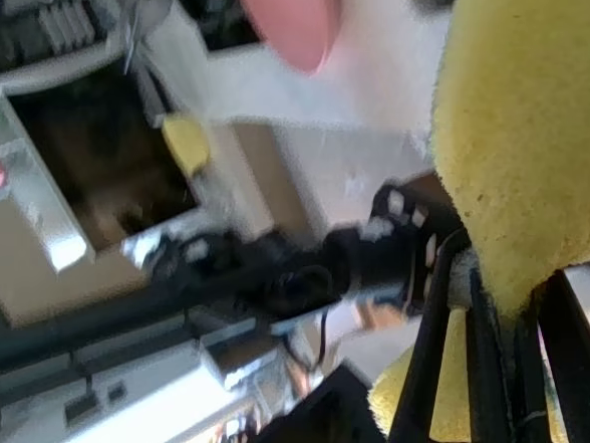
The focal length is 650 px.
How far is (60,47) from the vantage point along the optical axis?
141.3 cm

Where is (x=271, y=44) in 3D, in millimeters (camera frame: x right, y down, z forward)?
(-22, -196, 766)

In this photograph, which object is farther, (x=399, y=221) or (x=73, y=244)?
(x=73, y=244)

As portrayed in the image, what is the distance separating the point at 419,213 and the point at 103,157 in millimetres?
937

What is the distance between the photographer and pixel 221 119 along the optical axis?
120.6cm

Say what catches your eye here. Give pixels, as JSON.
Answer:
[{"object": "sponge", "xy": [582, 113]}]

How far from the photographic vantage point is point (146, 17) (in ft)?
4.01

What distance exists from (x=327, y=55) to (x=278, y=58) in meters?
0.19

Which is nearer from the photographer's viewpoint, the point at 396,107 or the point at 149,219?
the point at 396,107

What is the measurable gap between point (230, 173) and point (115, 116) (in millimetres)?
282

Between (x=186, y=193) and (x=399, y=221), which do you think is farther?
(x=186, y=193)

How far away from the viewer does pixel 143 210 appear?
1.54 m

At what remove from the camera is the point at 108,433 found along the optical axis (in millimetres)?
3389

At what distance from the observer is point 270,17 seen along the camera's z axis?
740mm

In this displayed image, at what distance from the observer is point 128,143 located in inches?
58.78

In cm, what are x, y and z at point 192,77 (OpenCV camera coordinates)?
(-17.3, -25.1, 123.6)

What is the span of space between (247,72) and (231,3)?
0.09m

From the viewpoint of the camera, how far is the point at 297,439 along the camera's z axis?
0.36 m
